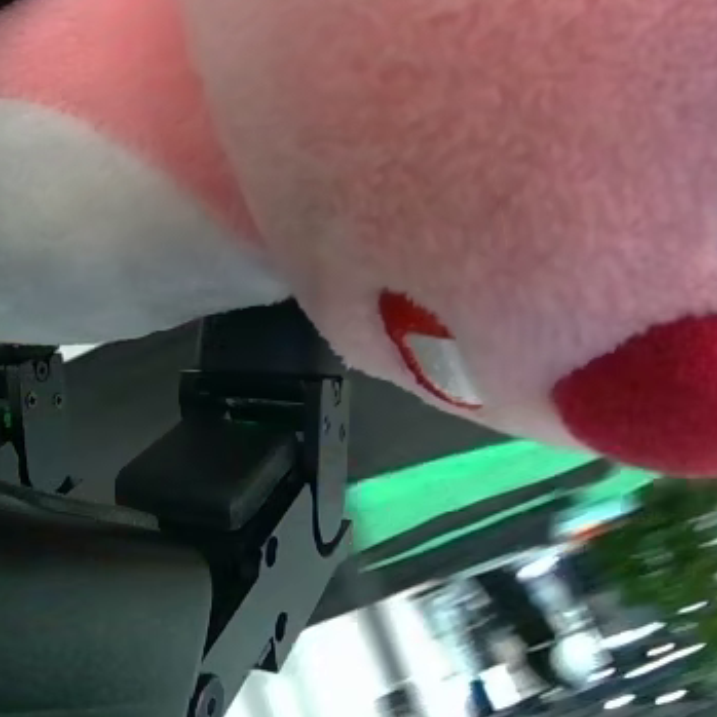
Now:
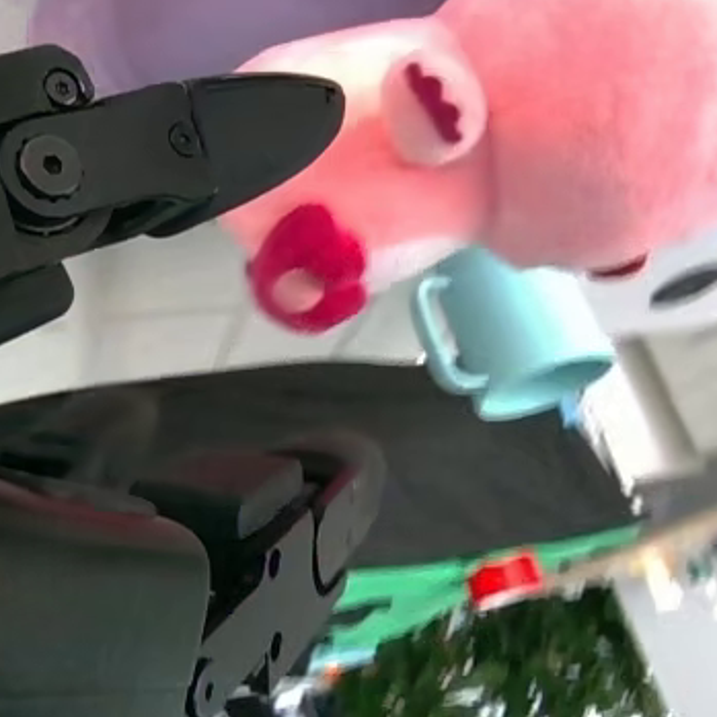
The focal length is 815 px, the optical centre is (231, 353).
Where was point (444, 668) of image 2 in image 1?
[697, 510]
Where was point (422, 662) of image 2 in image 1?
[674, 507]
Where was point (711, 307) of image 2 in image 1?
out of view
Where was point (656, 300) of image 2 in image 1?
out of view
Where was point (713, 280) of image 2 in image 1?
out of view
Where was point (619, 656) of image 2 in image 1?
out of view
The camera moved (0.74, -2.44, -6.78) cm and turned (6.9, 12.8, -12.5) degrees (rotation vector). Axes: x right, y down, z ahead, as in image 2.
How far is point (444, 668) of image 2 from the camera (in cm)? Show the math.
Match in image 1: (697, 510)
Lens distortion: small
Corrected for the turn = (697, 510) rotated by (-6.9, -12.8, 12.5) degrees = (441, 669)
Disparity in x = 441 - 444 = -3 px, too small to triangulate
Estimated depth ≈ 323.1 cm
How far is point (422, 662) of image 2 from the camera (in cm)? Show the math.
Match in image 1: (674, 507)
Lens distortion: small
Corrected for the turn = (674, 507) rotated by (-6.9, -12.8, 12.5) degrees = (422, 663)
Disparity in y = 663 - 662 = 1 px, too small to triangulate
Estimated depth ≈ 326.6 cm
